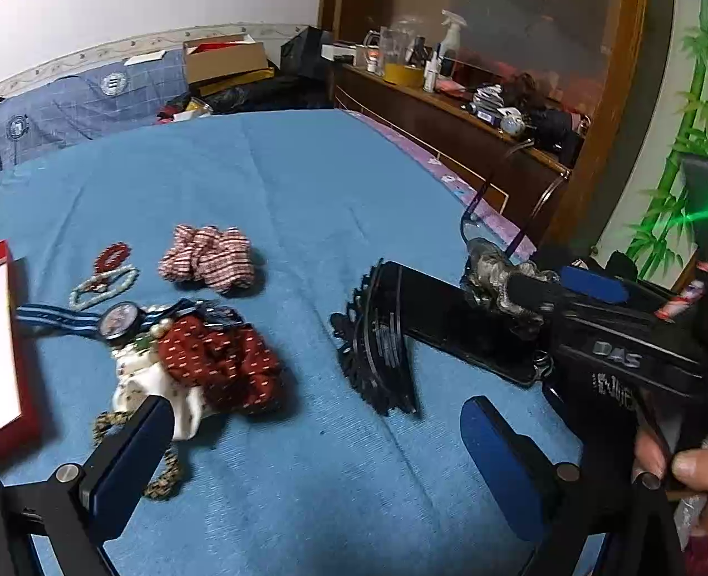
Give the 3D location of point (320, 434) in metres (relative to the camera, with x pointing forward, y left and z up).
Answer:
(0.204, 0.020, -0.093)

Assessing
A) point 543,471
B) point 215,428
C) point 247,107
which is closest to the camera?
point 543,471

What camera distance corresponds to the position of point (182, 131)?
1.696ft

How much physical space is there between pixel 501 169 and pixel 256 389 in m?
0.638

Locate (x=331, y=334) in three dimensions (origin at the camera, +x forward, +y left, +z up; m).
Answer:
(0.266, 0.017, -0.036)

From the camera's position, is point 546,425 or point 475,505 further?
point 546,425

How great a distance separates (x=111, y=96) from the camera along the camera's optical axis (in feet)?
3.582

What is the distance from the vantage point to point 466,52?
0.841 m

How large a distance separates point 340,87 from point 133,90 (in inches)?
37.74

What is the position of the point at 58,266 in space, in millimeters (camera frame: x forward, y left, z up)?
(247, 293, 25)

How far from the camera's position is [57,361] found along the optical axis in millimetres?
183

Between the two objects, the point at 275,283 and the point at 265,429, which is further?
the point at 275,283

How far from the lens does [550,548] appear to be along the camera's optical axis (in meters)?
0.045

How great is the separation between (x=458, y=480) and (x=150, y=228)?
0.365 meters

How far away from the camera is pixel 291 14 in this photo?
4.650 feet

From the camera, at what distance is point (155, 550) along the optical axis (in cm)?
12.2

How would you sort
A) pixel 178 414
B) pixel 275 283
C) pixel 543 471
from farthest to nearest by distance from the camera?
1. pixel 275 283
2. pixel 178 414
3. pixel 543 471

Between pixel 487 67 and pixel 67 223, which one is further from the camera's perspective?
pixel 487 67

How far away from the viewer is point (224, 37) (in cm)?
106.3

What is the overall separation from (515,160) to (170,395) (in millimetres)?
672

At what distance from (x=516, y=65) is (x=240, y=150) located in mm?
766

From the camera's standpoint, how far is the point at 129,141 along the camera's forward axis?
0.471 metres

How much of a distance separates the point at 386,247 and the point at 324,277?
87 millimetres
